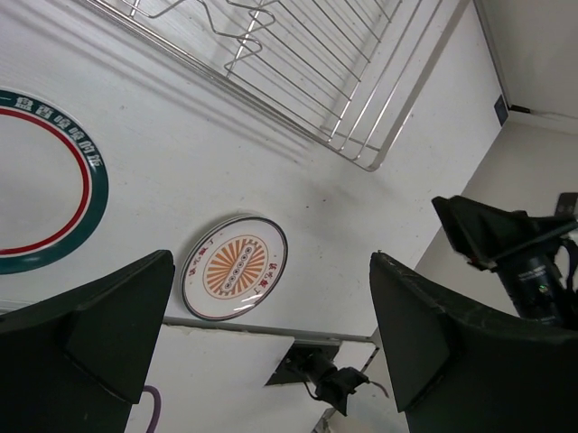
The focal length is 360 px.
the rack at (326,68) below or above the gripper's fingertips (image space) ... above
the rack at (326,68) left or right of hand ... right
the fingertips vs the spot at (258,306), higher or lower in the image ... higher
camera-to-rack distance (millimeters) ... 495
